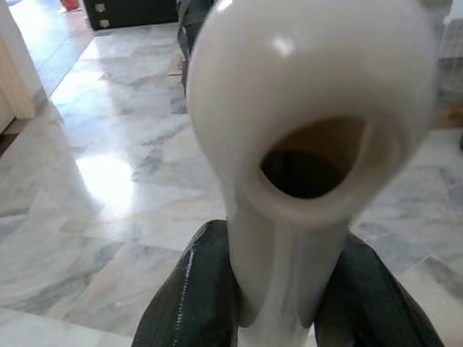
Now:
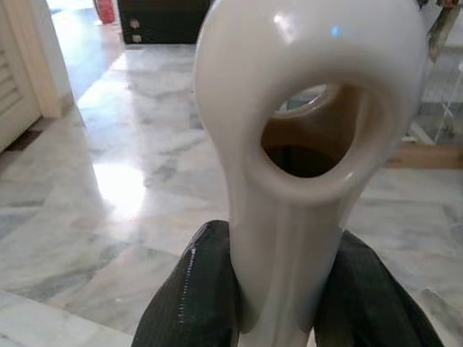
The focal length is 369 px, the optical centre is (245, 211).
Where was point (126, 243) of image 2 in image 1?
[120, 243]
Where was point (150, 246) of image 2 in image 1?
[145, 244]
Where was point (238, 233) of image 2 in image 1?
moved
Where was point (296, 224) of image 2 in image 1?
moved
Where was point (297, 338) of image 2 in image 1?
on the gripper
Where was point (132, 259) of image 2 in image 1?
[127, 259]
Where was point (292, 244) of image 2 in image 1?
moved
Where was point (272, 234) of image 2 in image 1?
moved
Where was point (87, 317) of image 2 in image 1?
[88, 325]
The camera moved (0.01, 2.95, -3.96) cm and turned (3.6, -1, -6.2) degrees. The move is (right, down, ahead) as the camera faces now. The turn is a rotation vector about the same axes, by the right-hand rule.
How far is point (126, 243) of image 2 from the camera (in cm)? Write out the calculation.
In image 1: (120, 243)
Lens distortion: small
With the camera's turn undone = (120, 243) rotated by (-3.6, 1, 6.2) degrees = (122, 253)
Shift in y = 253 - 243 = 10 px
Pixels from centre = 253 - 211 = 42 px
Depth = (focal length * move down - pixels from centre * move ahead) / shift = (369 * 2.95 - 42 * (-3.96)) / 10 = (1088.55 - (-166.32)) / 10 = 1254.87 / 10 = 125.5 cm
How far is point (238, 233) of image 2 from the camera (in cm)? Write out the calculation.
In image 1: it moved, so can't triangulate
Depth: about 6.7 cm
